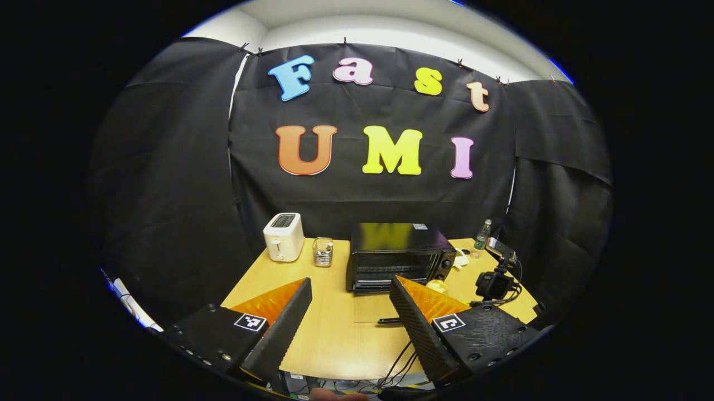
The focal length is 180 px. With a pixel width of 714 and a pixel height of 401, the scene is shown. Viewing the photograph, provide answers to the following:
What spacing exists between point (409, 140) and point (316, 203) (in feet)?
2.069

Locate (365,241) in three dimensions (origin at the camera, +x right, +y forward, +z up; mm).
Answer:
(27, 514, -123)

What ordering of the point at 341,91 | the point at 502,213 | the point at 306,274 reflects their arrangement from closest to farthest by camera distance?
the point at 306,274 < the point at 341,91 < the point at 502,213

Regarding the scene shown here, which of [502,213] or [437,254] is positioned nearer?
[437,254]

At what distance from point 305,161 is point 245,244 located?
636 millimetres

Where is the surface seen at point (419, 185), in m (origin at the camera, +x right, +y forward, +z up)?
(0.356, 0.961, 0.122)

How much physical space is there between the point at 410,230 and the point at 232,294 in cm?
65.2

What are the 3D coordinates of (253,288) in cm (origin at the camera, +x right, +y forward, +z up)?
(-33.9, 45.3, -31.5)

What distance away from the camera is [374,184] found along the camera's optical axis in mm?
938

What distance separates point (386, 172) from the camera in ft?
3.052

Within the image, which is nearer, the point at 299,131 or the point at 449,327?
the point at 449,327

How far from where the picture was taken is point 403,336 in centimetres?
33.1

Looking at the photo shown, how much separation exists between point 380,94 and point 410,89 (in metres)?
0.195

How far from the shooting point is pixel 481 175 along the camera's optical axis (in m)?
0.892

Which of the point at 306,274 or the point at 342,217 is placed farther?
the point at 342,217

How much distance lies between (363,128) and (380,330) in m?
0.957

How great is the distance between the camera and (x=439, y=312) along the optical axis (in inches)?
3.13

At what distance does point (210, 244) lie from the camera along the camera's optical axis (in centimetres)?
61.3

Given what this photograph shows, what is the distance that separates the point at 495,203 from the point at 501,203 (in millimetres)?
68

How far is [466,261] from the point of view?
63.1 cm

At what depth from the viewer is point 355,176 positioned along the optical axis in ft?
3.002

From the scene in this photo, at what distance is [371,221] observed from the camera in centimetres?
96.8

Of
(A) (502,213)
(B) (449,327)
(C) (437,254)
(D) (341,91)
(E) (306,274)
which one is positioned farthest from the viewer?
(A) (502,213)
